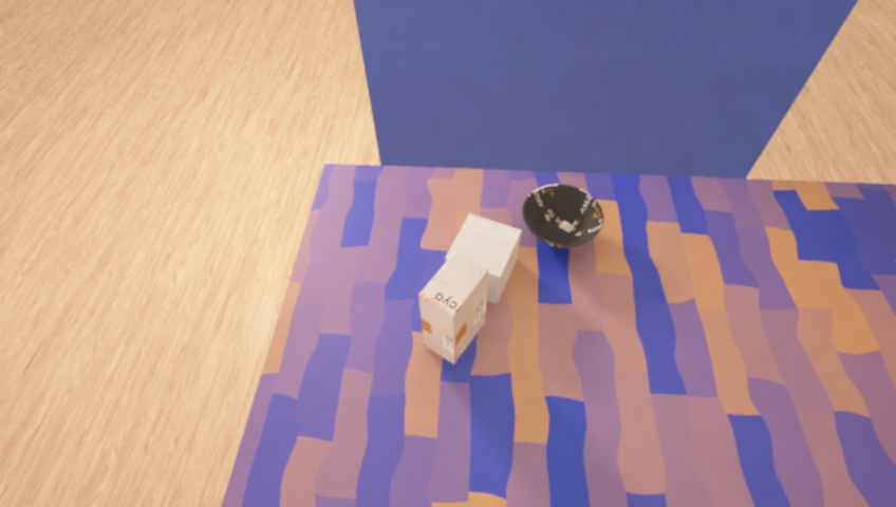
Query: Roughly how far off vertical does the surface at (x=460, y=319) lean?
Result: 0°.
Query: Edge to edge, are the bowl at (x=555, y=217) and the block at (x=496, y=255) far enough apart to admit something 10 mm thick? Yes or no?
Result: Yes.
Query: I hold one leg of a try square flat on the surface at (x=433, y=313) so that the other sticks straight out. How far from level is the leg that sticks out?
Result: 0°.
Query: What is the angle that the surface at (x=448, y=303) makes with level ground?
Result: 1°.
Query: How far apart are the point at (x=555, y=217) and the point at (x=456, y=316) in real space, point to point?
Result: 244 mm.
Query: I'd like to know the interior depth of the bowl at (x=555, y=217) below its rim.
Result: 36 mm.
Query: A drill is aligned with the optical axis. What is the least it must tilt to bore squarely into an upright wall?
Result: 54°.
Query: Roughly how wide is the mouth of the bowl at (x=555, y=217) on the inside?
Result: 93 mm.
